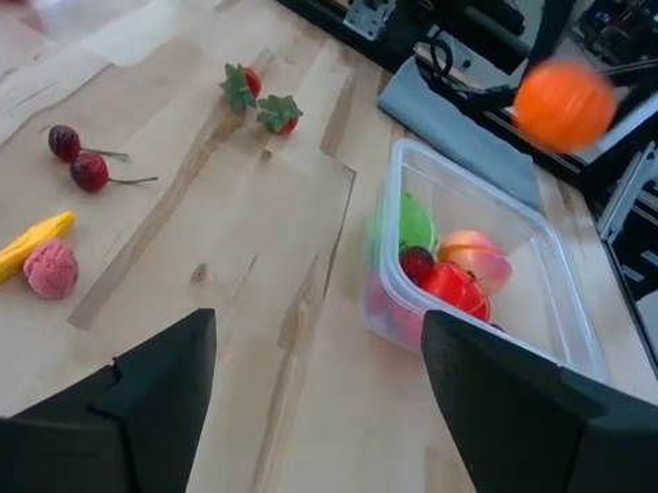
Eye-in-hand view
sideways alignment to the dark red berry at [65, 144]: 15 cm to the left
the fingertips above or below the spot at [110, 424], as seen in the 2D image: above
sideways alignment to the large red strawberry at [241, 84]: 5 cm to the left
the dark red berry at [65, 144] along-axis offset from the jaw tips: 18 cm
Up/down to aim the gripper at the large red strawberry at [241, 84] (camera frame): up
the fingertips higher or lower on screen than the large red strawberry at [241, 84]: lower
